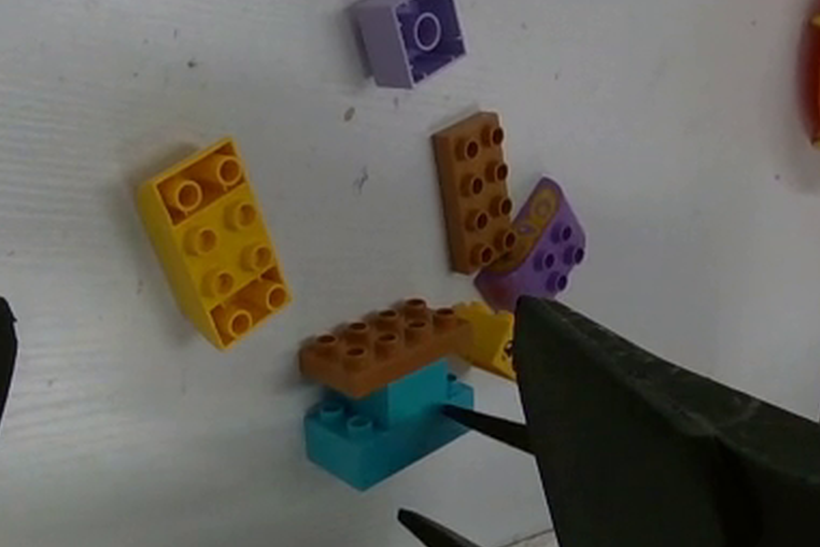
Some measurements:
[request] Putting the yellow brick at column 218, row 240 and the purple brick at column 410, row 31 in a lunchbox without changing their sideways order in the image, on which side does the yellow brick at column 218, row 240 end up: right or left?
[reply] Left
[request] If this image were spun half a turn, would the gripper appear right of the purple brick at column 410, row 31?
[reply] Yes
